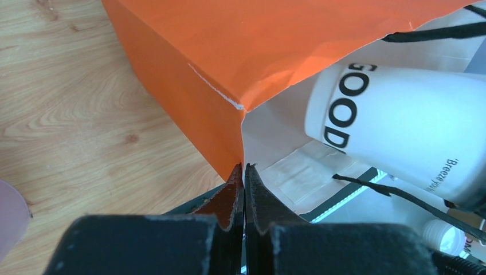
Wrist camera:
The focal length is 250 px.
depth from camera for the pale pink cup
(Unit: inches)
Answer: 10.7 inches
Relative to where the hand is now, is the pale pink cup left or right?
Answer: left
